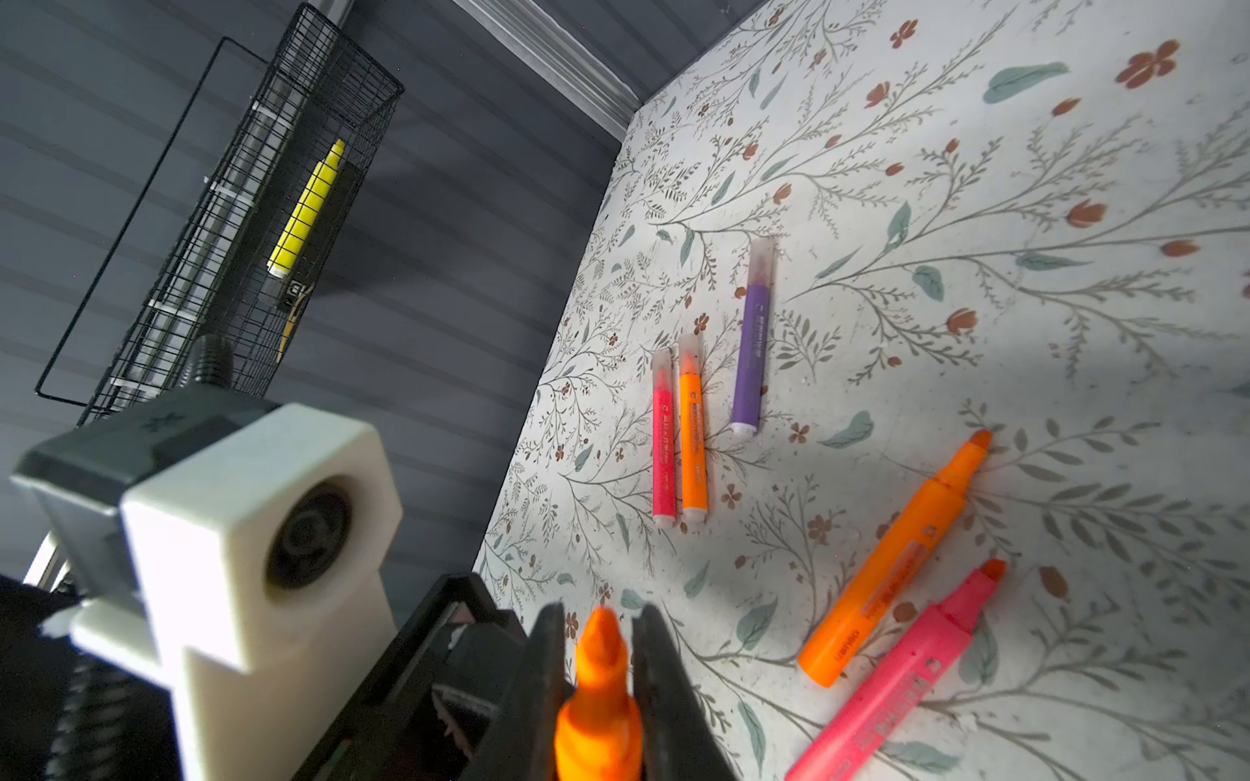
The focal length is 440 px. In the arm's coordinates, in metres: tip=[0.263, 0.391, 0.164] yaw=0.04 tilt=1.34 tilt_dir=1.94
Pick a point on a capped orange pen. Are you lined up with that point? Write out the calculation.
Capped orange pen: pixel (694, 440)
Where the gripper would land, going straight down: (608, 633)
Offset right in the picture ~ -0.078 m (measured parallel to the ground, though from here the point appears right of the landing spot)
Offset up in the picture ~ 0.141 m
Picture right, in the arm's axes = (cos(yaw), sin(yaw)) = (cos(0.04), sin(0.04)) = (0.999, 0.040)
Picture up, in the arm's axes = (-sin(yaw), cos(yaw)) = (-0.040, 0.999)
Move = offset right * picture right + offset up * picture up = -0.078 * (0.999, 0.040) + 0.141 * (-0.040, 0.999) = (-0.084, 0.138) m
Target = tip + move = (0.263, 0.391) + (-0.084, 0.138) = (0.179, 0.529) m
Length of the move = sqrt((-0.084)**2 + 0.138**2) = 0.162 m
Lined up (within 0.02 m)? 0.162 >= 0.02, so no
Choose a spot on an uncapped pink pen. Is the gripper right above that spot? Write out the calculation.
Uncapped pink pen: pixel (899, 675)
Where the gripper would land, going straight down: (608, 633)
Offset right in the picture ~ -0.002 m
Offset up in the picture ~ 0.006 m (measured parallel to the ground, though from here the point appears below the landing spot)
Picture right, in the arm's axes = (cos(yaw), sin(yaw)) = (cos(0.04), sin(0.04)) = (0.999, 0.040)
Picture up, in the arm's axes = (-sin(yaw), cos(yaw)) = (-0.040, 0.999)
Move = offset right * picture right + offset up * picture up = -0.002 * (0.999, 0.040) + 0.006 * (-0.040, 0.999) = (-0.002, 0.006) m
Target = tip + move = (0.263, 0.391) + (-0.002, 0.006) = (0.261, 0.397) m
Length of the move = sqrt((-0.002)**2 + 0.006**2) = 0.006 m
Lined up (within 0.02 m)? 0.006 < 0.02, so yes
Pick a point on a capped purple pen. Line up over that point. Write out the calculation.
Capped purple pen: pixel (750, 345)
Where the gripper would land, going straight down: (608, 633)
Offset right in the picture ~ -0.020 m (measured parallel to the ground, though from here the point appears right of the landing spot)
Offset up in the picture ~ 0.176 m
Picture right, in the arm's axes = (cos(yaw), sin(yaw)) = (cos(0.04), sin(0.04)) = (0.999, 0.040)
Picture up, in the arm's axes = (-sin(yaw), cos(yaw)) = (-0.040, 0.999)
Move = offset right * picture right + offset up * picture up = -0.020 * (0.999, 0.040) + 0.176 * (-0.040, 0.999) = (-0.027, 0.175) m
Target = tip + move = (0.263, 0.391) + (-0.027, 0.175) = (0.236, 0.566) m
Length of the move = sqrt((-0.027)**2 + 0.175**2) = 0.177 m
Lined up before the move (within 0.02 m)? 0.177 >= 0.02, so no
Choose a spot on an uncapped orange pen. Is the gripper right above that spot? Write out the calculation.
Uncapped orange pen: pixel (892, 561)
Where the gripper would land, going straight down: (608, 633)
Offset right in the picture ~ 0.011 m
Offset up in the picture ~ 0.041 m
Picture right, in the arm's axes = (cos(yaw), sin(yaw)) = (cos(0.04), sin(0.04)) = (0.999, 0.040)
Picture up, in the arm's axes = (-sin(yaw), cos(yaw)) = (-0.040, 0.999)
Move = offset right * picture right + offset up * picture up = 0.011 * (0.999, 0.040) + 0.041 * (-0.040, 0.999) = (0.009, 0.041) m
Target = tip + move = (0.263, 0.391) + (0.009, 0.041) = (0.272, 0.432) m
Length of the move = sqrt(0.009**2 + 0.041**2) = 0.042 m
Lined up (within 0.02 m)? 0.042 >= 0.02, so no
